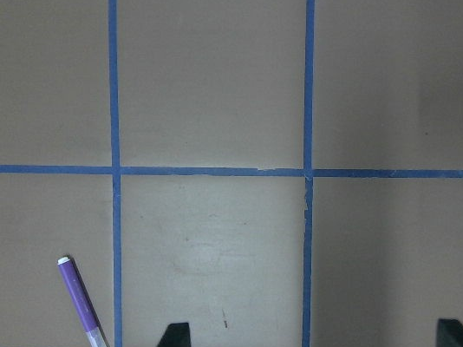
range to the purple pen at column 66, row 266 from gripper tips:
45 centimetres
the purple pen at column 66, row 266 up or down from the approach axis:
down
